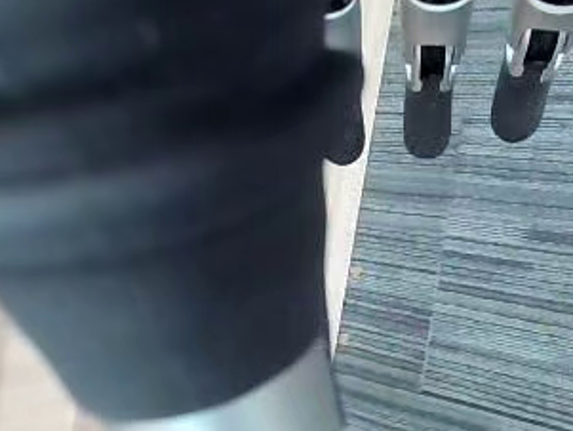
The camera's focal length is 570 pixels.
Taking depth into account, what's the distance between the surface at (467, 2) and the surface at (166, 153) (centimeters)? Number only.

12.0

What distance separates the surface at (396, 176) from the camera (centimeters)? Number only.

68.4

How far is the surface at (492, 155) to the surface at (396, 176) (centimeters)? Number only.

11.4

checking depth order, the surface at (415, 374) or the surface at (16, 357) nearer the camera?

surface at (415, 374)

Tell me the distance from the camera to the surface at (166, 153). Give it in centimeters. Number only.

4.5

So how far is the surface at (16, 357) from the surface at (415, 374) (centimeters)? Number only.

49.4

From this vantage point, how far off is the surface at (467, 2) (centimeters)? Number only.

14.2

